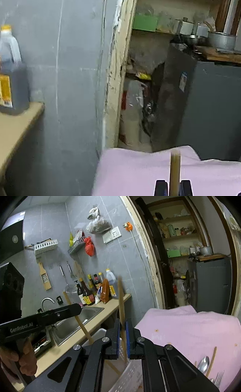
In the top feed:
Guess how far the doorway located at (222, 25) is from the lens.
1680 mm
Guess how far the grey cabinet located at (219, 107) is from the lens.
1081 mm
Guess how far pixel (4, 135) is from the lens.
512 mm
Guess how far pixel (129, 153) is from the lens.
501 mm
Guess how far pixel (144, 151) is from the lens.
1715 mm
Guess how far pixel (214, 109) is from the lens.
1085 mm
